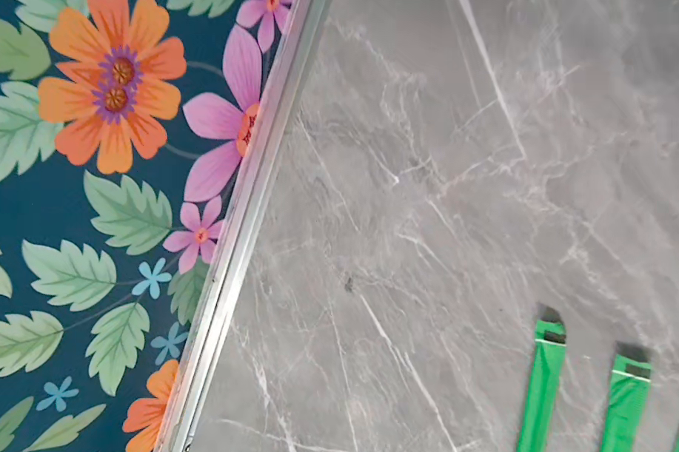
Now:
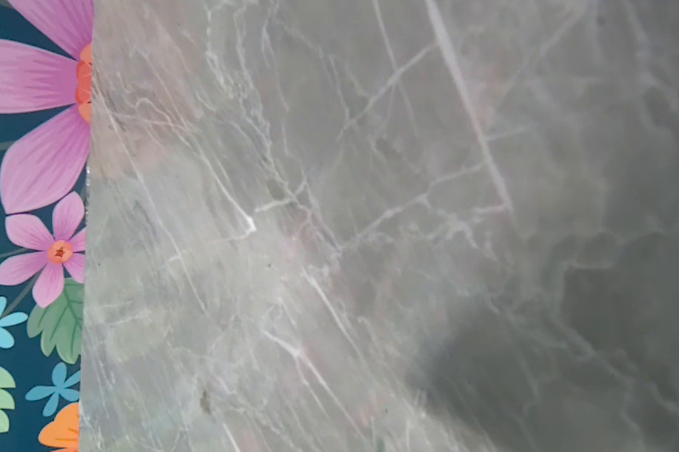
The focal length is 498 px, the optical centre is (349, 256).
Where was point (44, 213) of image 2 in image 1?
[201, 206]
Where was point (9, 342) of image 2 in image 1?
[156, 294]
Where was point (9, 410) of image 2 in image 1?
[139, 351]
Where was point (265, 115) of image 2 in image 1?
[411, 128]
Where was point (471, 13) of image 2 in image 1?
[511, 89]
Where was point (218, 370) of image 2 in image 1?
[362, 263]
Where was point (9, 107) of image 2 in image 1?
[206, 134]
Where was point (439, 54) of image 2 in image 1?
[499, 103]
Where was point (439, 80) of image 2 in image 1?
[498, 112]
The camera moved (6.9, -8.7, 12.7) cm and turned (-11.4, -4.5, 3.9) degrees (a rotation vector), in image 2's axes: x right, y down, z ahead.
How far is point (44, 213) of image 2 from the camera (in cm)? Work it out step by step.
Match in image 1: (201, 206)
Lens distortion: small
Without the rotation = (201, 206) rotated by (11.4, 4.5, -3.9) degrees = (231, 114)
Parallax in x = 231 − 44 = 187 px
Pixels from centre = 231 − 349 = -118 px
Depth = (focal length × move right − pixels from centre × move ahead) / parallax = (498 × 6.9 − (-118) × 12.7) / 187 = (3436.2 − (-1498.6)) / 187 = 4934.8 / 187 = 26.4 cm
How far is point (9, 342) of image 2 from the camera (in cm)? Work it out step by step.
Match in image 1: (156, 294)
Lens distortion: small
Without the rotation = (156, 294) rotated by (11.4, 4.5, -3.9) degrees = (199, 206)
Parallax in x = 199 − 9 = 190 px
Pixels from centre = 199 − 349 = -150 px
Depth = (focal length × move right − pixels from centre × move ahead) / parallax = (498 × 6.9 − (-150) × 12.7) / 190 = (3436.2 − (-1905)) / 190 = 5341.2 / 190 = 28.1 cm
